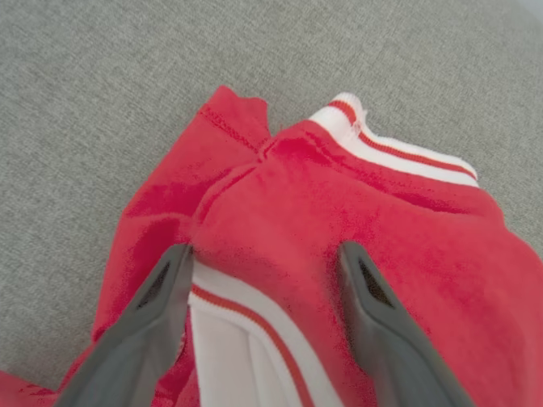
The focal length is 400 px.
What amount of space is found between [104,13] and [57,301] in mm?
112

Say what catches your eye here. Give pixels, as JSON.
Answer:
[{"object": "garment", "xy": [423, 245]}]

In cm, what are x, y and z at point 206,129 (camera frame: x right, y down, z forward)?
(-2.4, -2.7, 14.8)

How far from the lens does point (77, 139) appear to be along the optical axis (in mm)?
150

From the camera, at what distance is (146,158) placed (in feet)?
0.504

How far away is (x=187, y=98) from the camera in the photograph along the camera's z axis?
0.162 m

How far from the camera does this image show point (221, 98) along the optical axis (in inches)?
6.10

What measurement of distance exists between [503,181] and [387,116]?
0.067 metres

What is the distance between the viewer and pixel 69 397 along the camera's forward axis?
6.4 centimetres

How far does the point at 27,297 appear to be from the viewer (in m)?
0.137

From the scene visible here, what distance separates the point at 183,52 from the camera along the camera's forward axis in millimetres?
166

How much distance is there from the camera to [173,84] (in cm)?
16.2

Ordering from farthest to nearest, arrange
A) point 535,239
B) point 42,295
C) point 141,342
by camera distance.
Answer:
point 535,239 → point 42,295 → point 141,342

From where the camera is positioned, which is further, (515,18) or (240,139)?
(515,18)

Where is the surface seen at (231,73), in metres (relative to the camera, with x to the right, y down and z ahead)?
(-0.016, -0.053, 0.169)

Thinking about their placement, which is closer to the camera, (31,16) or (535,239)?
(31,16)

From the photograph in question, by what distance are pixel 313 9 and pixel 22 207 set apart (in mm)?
146

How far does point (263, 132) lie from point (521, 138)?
5.41 inches
